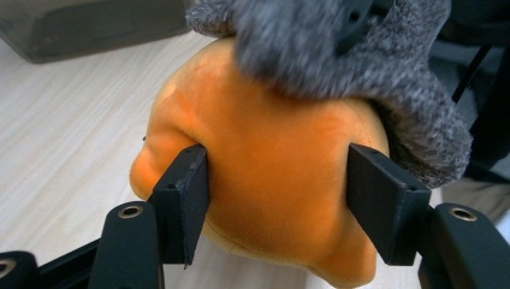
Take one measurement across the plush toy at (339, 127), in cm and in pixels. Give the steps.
True size ~ 12.8 cm
Edge pixels: (174, 74), (463, 167)
Size in the image = sqrt((463 - 174)**2 + (167 - 74)**2) = 304 px
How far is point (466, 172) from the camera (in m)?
0.38
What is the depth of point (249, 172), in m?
0.09
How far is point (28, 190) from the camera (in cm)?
19.8
